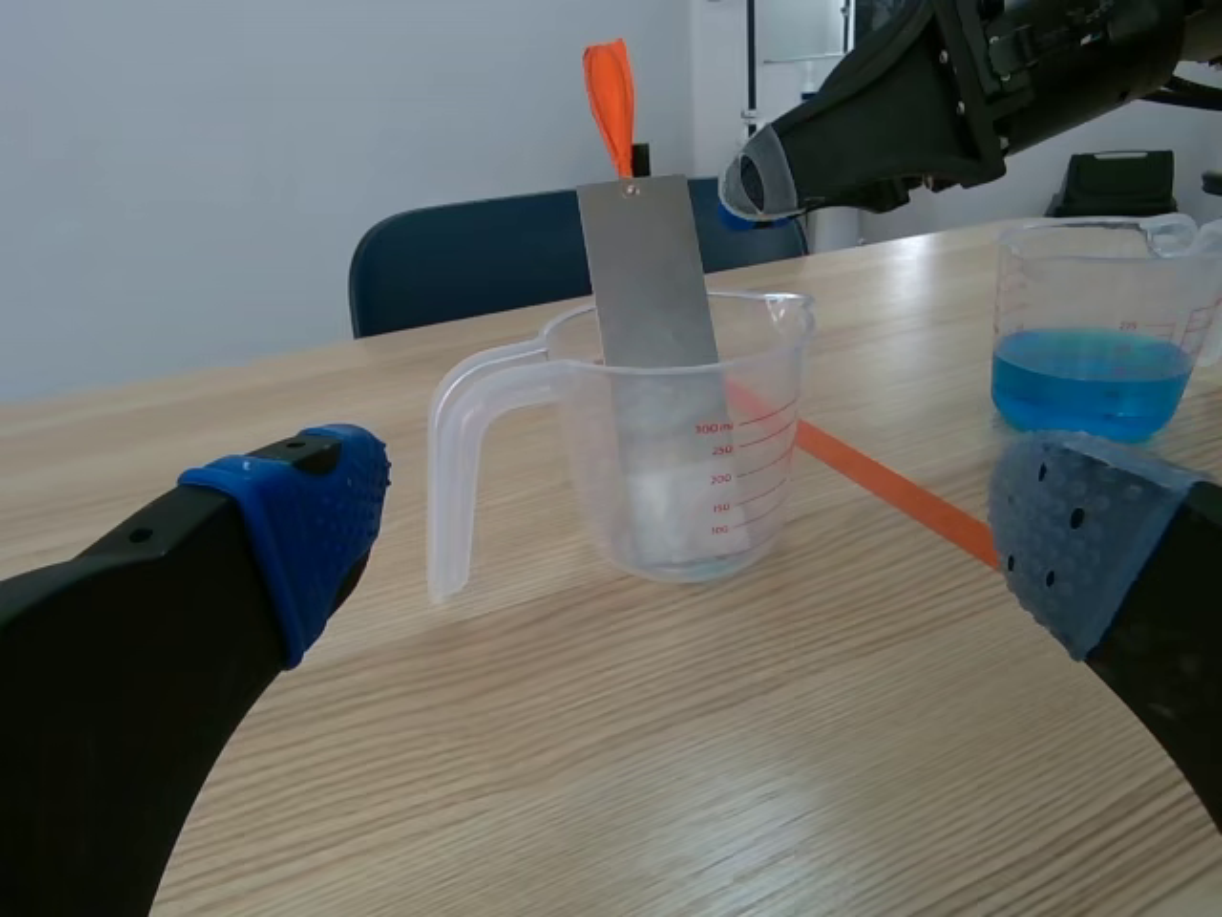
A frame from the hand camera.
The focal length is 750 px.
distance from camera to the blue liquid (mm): 312
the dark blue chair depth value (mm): 678
